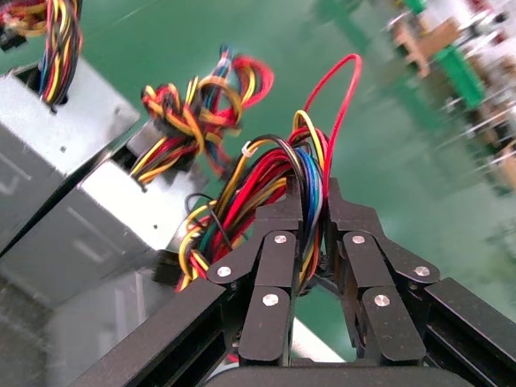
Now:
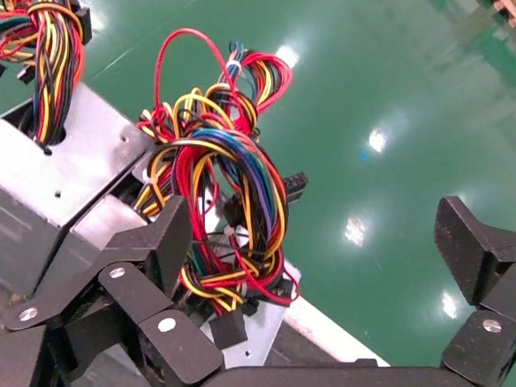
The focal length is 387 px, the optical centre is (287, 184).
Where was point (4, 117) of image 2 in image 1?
[16, 73]
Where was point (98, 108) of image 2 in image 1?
[95, 81]
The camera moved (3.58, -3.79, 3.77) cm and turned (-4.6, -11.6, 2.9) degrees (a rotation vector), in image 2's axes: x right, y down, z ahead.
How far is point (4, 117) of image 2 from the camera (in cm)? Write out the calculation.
Match in image 1: (16, 73)
Lens distortion: small
Corrected for the turn = (16, 73) rotated by (4.6, 11.6, -2.9) degrees = (110, 64)
Disparity in x = 110 - 4 = 106 px
Pixels from centre = 110 - 287 = -177 px
Depth = (focal length × move right - pixels from centre × move ahead) / disparity = (387 × 3.58 - (-177) × 3.77) / 106 = (1385.46 - (-667.29)) / 106 = 2052.75 / 106 = 19.4 cm
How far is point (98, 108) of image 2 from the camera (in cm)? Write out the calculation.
Match in image 1: (95, 81)
Lens distortion: small
Corrected for the turn = (95, 81) rotated by (4.6, 11.6, -2.9) degrees = (176, 64)
Disparity in x = 176 - 98 = 78 px
Pixels from centre = 176 - 287 = -111 px
Depth = (focal length × move right - pixels from centre × move ahead) / disparity = (387 × 3.58 - (-111) × 3.77) / 78 = (1385.46 - (-418.47)) / 78 = 1803.93 / 78 = 23.1 cm
